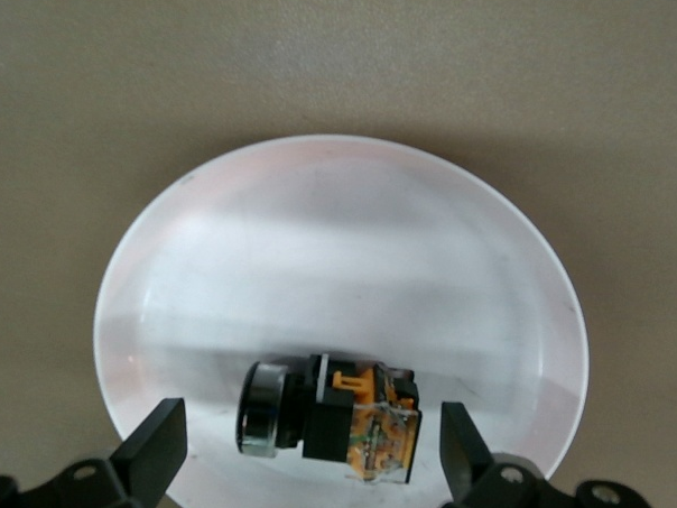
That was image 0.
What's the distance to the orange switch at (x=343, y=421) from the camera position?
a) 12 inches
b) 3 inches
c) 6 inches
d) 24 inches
c)
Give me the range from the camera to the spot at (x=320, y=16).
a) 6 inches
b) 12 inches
a)
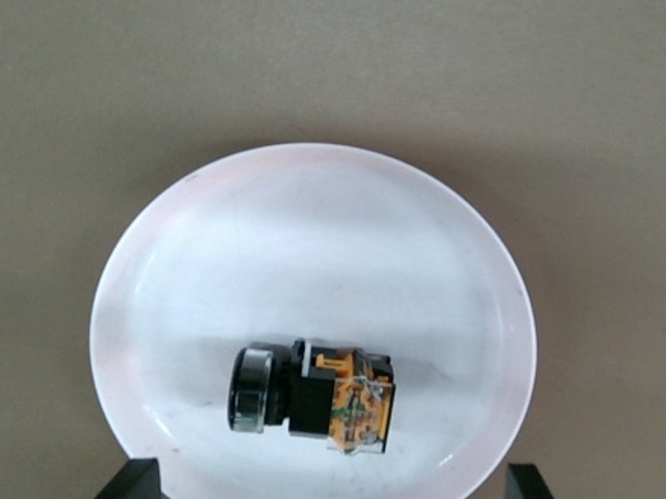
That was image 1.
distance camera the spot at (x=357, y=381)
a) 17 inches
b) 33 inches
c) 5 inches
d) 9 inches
d)
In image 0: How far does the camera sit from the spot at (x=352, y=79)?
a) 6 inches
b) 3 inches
a)
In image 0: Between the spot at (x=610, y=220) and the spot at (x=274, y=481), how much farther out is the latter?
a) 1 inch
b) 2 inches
b)
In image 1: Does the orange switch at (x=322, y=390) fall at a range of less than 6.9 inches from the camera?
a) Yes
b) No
b)
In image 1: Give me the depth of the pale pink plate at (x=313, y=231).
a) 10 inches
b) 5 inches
a)
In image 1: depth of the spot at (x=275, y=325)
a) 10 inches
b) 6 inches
a)
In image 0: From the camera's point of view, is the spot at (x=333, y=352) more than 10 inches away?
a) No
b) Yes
a)
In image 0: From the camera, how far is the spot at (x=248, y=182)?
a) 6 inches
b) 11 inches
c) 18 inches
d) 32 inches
a)
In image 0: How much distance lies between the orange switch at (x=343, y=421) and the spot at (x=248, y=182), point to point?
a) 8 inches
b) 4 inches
b)
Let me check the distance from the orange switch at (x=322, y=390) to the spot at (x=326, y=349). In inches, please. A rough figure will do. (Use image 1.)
1 inch
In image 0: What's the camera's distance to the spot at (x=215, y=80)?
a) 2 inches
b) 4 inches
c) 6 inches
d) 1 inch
c)
